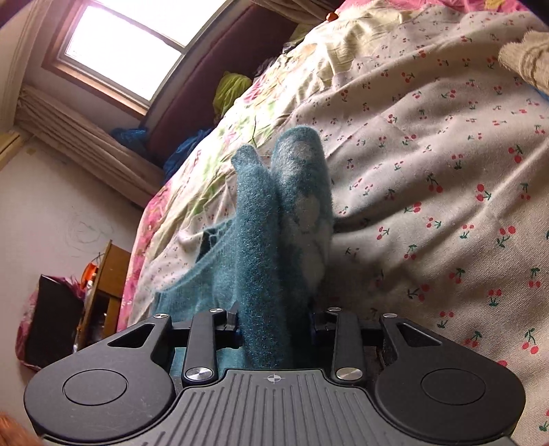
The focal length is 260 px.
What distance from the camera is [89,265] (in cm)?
141.8

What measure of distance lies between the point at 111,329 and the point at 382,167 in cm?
150.1

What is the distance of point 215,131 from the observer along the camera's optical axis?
952mm

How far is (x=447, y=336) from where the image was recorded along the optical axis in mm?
131

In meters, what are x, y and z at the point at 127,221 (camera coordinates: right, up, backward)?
(-1.438, 0.161, -2.194)

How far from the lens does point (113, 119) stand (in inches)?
73.95

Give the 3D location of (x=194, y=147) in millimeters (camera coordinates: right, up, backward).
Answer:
(-610, 673, -1766)

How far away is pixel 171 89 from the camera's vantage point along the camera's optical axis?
1.80m

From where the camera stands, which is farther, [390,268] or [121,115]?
[121,115]

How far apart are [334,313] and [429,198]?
15.3 centimetres

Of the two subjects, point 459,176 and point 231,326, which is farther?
point 459,176

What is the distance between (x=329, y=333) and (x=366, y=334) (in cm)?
1.4

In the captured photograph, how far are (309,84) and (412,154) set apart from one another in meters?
0.34

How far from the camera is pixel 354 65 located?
349 millimetres

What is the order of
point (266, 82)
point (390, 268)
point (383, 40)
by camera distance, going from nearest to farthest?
1. point (390, 268)
2. point (383, 40)
3. point (266, 82)

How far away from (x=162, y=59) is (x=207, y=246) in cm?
224.4

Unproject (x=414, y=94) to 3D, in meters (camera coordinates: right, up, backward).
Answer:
(0.158, 0.163, -0.227)

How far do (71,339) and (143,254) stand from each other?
0.98 meters

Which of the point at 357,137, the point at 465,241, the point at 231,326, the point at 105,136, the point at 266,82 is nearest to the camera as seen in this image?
the point at 231,326

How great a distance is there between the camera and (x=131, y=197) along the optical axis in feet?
7.11

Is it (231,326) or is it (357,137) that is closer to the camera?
(231,326)

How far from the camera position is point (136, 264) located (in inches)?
40.24

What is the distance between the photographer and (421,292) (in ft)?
0.53
